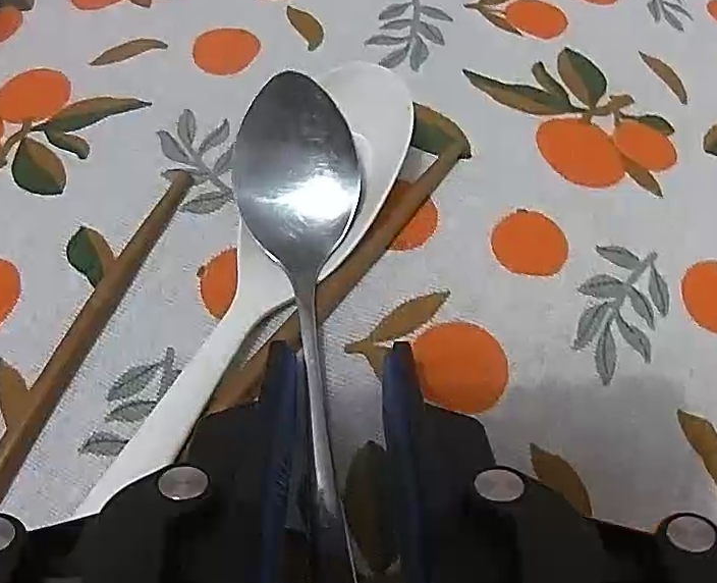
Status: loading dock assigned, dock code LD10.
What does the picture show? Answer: It shows a gripper around the handle of a metal spoon, with a white spoon and two wooden sticks on a patterned cloth.
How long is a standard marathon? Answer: A standard marathon is about 42.2 kilometres long.
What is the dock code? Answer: LD10
Compared with the spot at pixel <542, 259>, is the spot at pixel <217, 392> farther from the camera? Reply YES or NO. Answer: NO
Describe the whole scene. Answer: A shiny metal spoon lies over a white spoon, with its handle between the dark jaws of a gripper. Two thin brown wooden sticks lie nearby. Everything rests on a pale cloth printed with orange fruit and leaves.
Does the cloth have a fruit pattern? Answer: Yes, it does.
